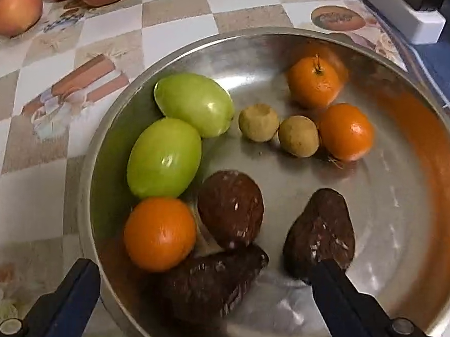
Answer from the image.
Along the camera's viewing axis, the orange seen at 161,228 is 15.1 cm out.
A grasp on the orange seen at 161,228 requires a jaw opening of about 3.7 cm.
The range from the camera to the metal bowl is 17.2 cm.
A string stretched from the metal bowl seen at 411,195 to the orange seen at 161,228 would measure 15.8 cm.
